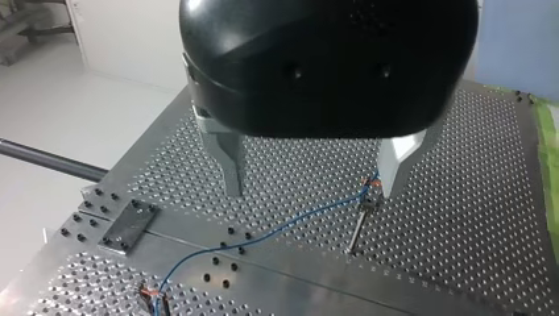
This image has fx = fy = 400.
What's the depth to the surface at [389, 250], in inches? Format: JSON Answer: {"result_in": 25.9}
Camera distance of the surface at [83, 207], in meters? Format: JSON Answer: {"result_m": 0.666}
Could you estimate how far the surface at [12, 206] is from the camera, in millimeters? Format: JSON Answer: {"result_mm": 1545}
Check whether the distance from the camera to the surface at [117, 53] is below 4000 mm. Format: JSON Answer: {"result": true}
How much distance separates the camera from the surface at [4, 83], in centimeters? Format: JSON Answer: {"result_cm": 200.9}
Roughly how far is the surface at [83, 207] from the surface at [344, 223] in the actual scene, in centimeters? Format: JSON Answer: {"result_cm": 43.8}
